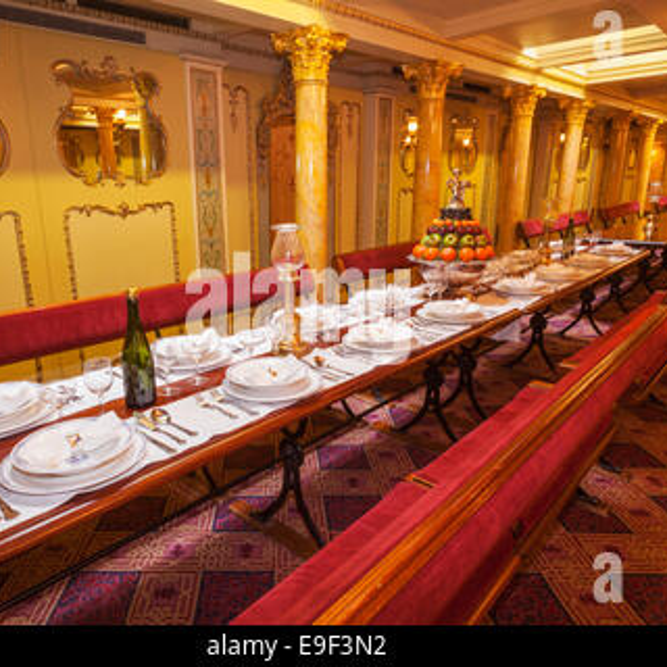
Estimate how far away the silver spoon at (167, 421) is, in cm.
137.7
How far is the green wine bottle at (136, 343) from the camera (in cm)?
146.1
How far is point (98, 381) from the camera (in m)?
1.354
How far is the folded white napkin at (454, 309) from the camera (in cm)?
230.1
